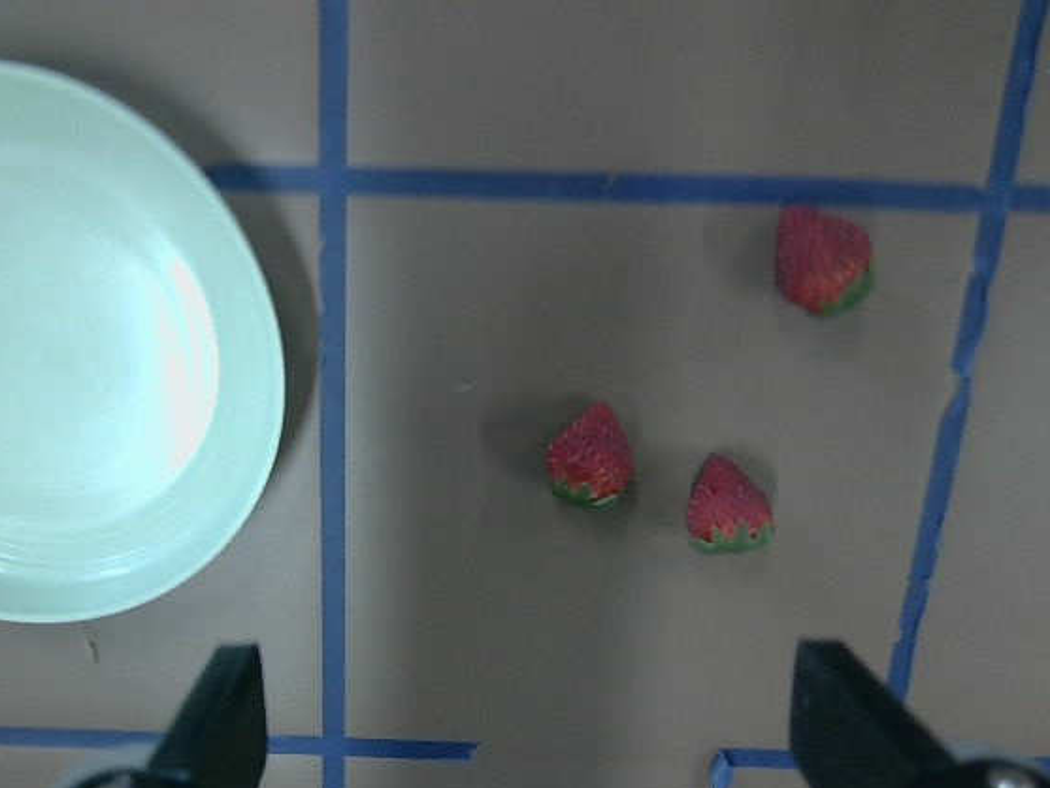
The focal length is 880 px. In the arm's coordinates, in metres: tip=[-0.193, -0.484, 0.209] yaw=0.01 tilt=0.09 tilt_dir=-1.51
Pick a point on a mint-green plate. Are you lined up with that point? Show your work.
Mint-green plate: at (63, 359)
Spot straight below the gripper: (499, 407)
Gap right in the picture ≈ -0.164 m
Gap up in the picture ≈ 0.022 m
Picture right, in the arm's axes = (cos(yaw), sin(yaw)) = (cos(0.01), sin(0.01)) = (1.000, 0.010)
Picture up, in the arm's axes = (-sin(yaw), cos(yaw)) = (-0.010, 1.000)
Move = gap right × picture right + gap up × picture up = -0.164 × (1.000, 0.010) + 0.022 × (-0.010, 1.000) = (-0.164, 0.020) m
Target = tip + move = (-0.193, -0.484) + (-0.164, 0.020) = (-0.357, -0.464) m
Distance to move = √((-0.164)² + 0.020²) = 0.165 m
Lined up (within 0.02 m)? 0.165 ≥ 0.02, so no
